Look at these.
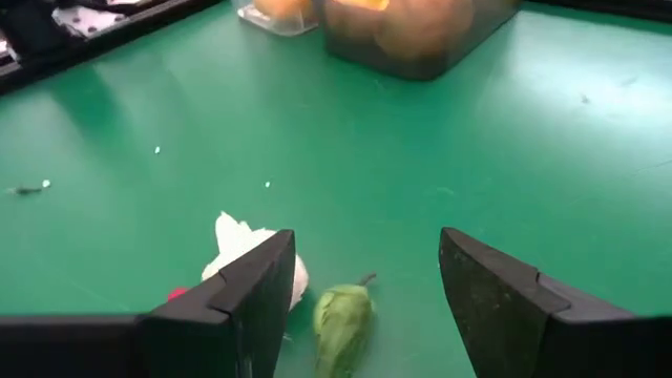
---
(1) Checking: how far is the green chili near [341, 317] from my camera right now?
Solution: 0.14 metres
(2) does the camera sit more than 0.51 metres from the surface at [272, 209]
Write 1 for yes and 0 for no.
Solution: 0
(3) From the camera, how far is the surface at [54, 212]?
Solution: 0.24 metres
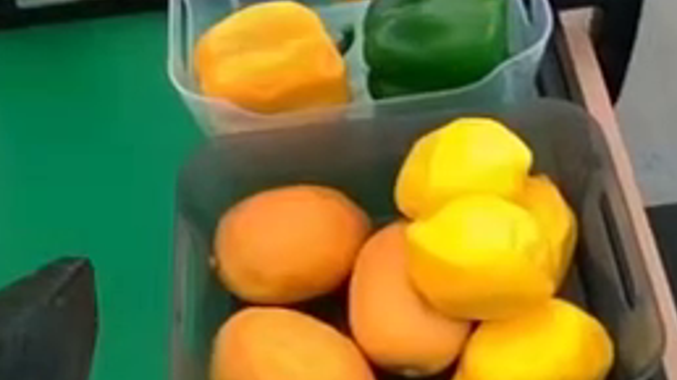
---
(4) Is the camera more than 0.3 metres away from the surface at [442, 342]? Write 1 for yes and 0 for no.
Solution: 1
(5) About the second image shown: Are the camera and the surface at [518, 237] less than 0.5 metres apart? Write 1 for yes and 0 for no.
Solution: 1
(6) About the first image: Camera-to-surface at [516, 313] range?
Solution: 0.07 metres
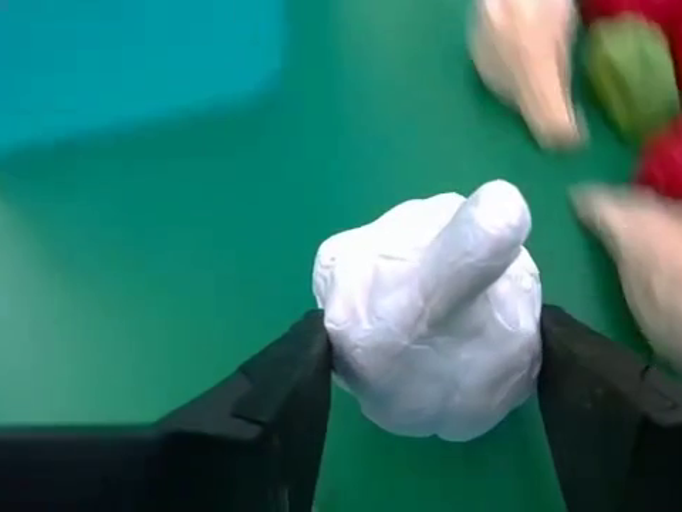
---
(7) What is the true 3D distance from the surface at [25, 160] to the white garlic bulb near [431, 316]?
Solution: 0.21 metres
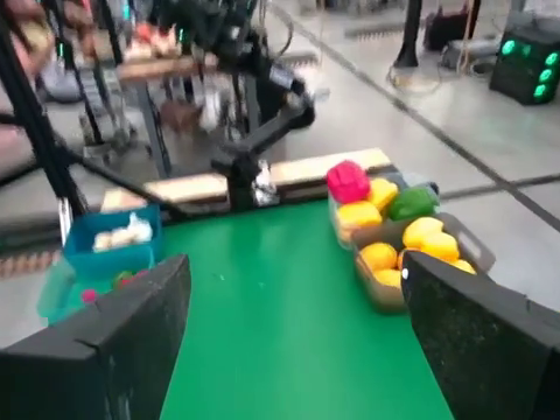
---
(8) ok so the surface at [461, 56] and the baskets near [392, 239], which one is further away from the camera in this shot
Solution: the surface at [461, 56]
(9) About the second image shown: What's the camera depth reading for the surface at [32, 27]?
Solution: 0.58 metres
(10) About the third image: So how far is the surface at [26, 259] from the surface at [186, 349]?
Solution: 0.09 metres
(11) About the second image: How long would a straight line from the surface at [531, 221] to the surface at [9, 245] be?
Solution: 0.30 metres
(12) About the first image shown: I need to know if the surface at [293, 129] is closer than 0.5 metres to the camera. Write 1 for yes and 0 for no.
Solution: 1
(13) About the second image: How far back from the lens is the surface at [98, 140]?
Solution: 0.52 metres
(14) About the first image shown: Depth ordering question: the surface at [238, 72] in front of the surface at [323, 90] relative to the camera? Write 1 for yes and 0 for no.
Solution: 0
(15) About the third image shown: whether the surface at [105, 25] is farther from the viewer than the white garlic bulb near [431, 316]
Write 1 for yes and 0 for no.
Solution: 1
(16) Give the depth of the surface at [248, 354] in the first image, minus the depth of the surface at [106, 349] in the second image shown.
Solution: -0.38 metres
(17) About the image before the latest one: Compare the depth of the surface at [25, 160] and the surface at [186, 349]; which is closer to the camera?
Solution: the surface at [186, 349]
